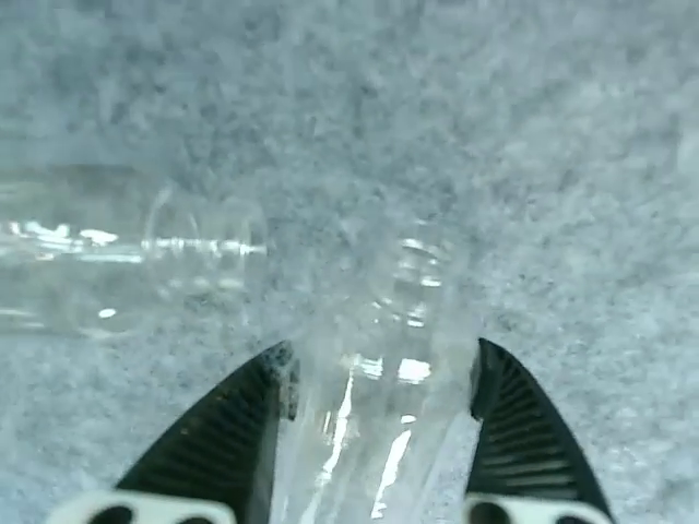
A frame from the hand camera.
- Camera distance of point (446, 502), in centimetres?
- Depth: 16.2 centimetres.
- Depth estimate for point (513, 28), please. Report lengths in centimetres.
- About 9.0 centimetres from the camera.
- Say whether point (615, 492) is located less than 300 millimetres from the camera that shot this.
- Yep
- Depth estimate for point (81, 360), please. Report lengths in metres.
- That's 0.158 metres.
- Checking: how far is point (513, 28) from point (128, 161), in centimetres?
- My estimate is 8.7 centimetres.
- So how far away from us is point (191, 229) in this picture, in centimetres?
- Maybe 12.3 centimetres.
